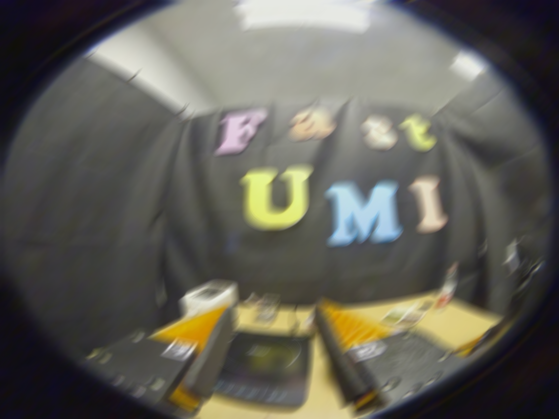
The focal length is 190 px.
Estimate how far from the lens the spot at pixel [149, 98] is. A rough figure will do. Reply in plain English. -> Around 88 centimeters.
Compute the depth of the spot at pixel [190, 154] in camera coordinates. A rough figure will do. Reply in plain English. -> About 112 centimeters.
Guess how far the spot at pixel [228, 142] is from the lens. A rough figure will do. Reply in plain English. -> 110 centimeters.
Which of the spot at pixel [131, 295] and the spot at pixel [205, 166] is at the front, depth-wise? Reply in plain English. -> The spot at pixel [131, 295] is closer.
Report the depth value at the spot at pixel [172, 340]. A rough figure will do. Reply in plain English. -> 7 centimeters or so.
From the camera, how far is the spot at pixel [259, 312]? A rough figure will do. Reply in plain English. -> That's 66 centimeters.
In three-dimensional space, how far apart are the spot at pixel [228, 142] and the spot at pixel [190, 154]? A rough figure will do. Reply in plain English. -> It comes to 28 centimeters.
